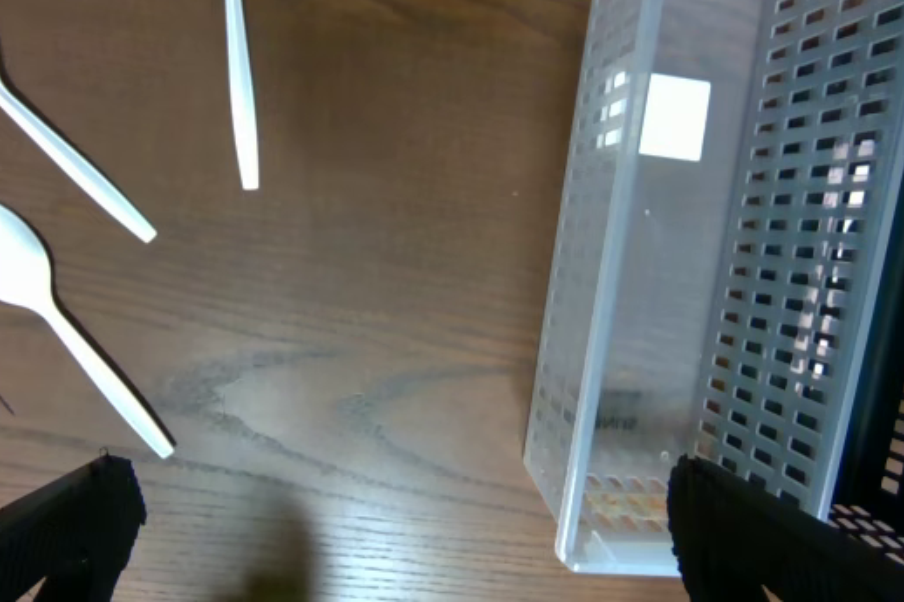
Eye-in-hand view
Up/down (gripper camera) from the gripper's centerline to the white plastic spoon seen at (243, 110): Up
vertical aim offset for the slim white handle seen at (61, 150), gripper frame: Up: 0.009 meters
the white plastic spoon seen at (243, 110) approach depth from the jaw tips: 0.237 meters
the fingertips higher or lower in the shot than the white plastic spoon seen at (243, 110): Lower
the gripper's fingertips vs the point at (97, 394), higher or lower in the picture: Lower
